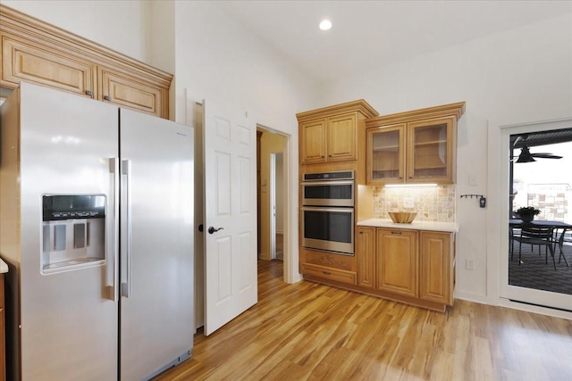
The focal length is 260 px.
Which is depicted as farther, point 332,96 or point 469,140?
point 332,96

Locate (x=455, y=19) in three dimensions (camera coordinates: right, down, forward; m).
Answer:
(1.78, -1.81, 2.72)

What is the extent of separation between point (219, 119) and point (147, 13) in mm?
1190

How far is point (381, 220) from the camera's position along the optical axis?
11.3 ft

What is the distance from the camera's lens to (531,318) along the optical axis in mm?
2592

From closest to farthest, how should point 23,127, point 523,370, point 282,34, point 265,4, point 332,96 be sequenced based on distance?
point 23,127
point 523,370
point 265,4
point 282,34
point 332,96

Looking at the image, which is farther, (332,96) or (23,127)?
(332,96)

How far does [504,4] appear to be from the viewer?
248 centimetres

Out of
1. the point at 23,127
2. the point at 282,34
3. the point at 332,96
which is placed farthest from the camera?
the point at 332,96

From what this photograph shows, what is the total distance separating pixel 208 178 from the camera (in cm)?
228

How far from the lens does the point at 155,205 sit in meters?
1.75

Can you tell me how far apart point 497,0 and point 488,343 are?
10.2ft

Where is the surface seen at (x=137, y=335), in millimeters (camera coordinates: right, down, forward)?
(-948, 928, 1644)

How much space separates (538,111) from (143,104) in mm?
3868

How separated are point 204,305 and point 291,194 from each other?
5.98 ft

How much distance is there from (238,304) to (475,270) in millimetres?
2751

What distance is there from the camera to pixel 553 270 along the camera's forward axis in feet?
9.14

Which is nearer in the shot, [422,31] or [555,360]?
[555,360]

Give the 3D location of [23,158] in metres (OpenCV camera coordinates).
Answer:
(-1.26, -0.15, 1.24)

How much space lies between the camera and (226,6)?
2.58 metres

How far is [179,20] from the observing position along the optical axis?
2.22m

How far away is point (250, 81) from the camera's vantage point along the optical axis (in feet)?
9.79

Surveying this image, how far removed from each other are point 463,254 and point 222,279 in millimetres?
2819
